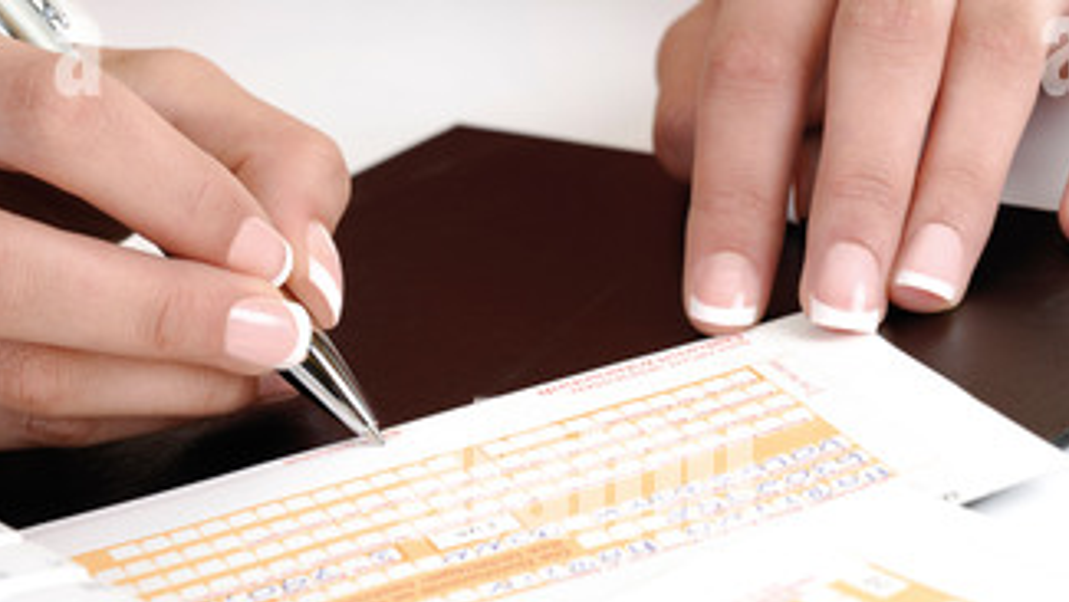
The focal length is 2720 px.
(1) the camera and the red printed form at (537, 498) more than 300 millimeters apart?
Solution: Yes.
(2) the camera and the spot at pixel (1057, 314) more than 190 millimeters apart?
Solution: Yes.
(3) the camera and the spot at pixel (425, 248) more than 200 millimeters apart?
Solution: Yes.
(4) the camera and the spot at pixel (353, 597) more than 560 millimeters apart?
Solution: No.
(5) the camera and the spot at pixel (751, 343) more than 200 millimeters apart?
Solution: Yes.
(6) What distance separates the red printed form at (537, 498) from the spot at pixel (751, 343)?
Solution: Roughly 6.5 centimeters.
